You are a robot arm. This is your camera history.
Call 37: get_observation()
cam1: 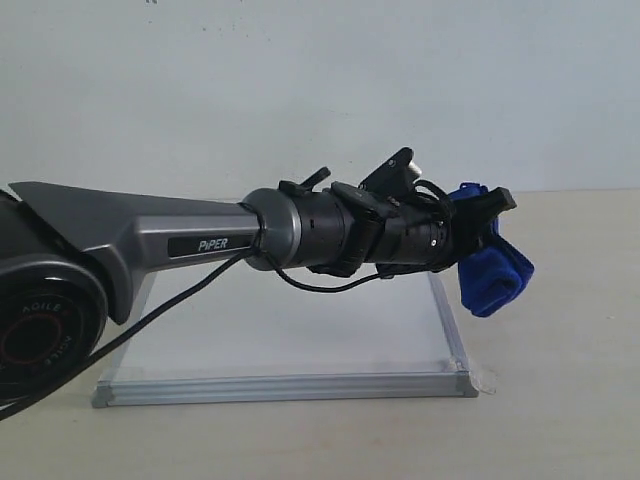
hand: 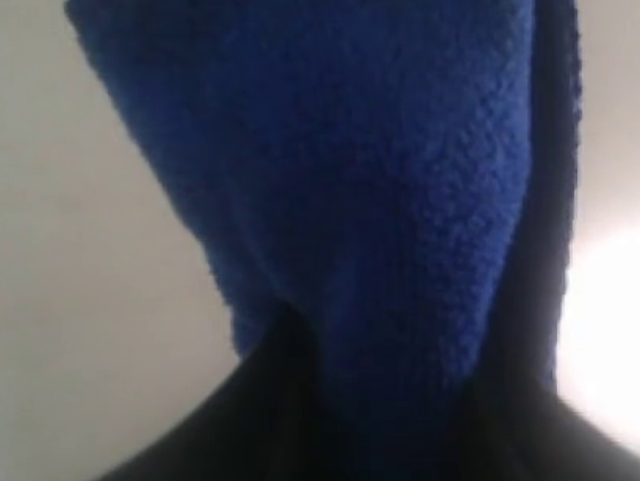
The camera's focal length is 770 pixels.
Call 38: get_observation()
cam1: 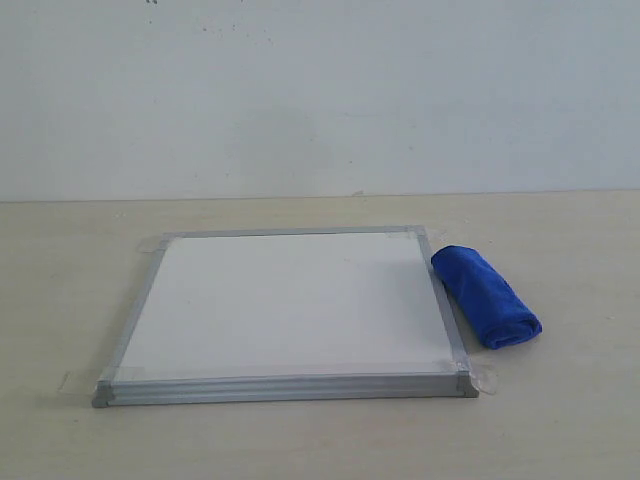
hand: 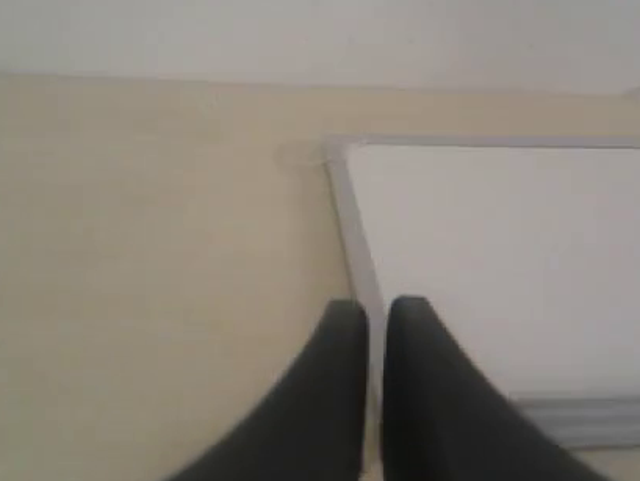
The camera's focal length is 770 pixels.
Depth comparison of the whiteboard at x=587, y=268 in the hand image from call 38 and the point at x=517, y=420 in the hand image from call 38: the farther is the whiteboard at x=587, y=268 in the hand image from call 38.
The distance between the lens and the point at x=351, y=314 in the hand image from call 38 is 111 mm.
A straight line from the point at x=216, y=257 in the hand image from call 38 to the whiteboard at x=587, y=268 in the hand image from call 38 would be 230 mm long.
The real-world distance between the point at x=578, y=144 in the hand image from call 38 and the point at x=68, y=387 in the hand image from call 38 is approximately 436 mm.
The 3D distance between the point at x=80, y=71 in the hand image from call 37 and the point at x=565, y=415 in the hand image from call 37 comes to 179 mm.
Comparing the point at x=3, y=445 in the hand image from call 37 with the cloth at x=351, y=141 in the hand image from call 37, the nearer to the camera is the cloth at x=351, y=141 in the hand image from call 37.
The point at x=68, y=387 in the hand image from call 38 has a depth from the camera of 379 mm.
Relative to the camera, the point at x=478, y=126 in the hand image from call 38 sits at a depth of 647 mm.
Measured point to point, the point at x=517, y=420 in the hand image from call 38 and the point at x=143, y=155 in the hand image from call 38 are 521 mm apart.
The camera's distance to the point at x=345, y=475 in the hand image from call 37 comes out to 70 mm.
